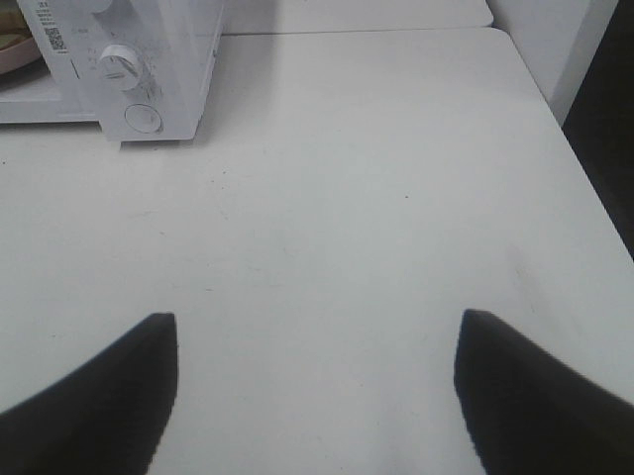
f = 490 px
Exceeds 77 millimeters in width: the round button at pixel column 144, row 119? no
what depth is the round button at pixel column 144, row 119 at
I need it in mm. 502 millimeters
